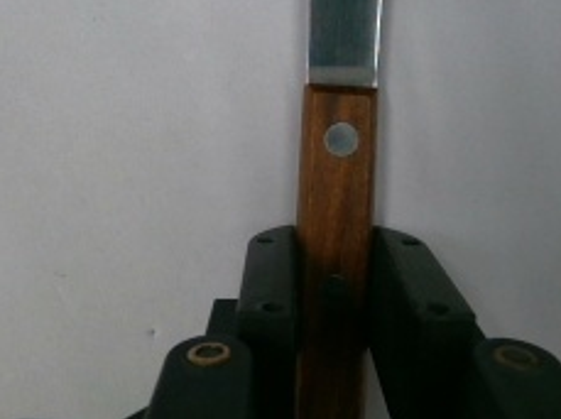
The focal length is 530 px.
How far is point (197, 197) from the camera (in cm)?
10.4
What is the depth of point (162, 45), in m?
0.099
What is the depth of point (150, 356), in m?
0.110
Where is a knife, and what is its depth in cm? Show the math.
Position in the image: (339, 113)
Edge pixels: (298, 228), (371, 232)
Apparent size = √((371 − 298)² + (232 − 228)²) = 73 px
Real size ≈ 1.2 cm
Distance = focal length × real size ÷ apparent size = 530 × 1.2 ÷ 73 = 8.7 cm
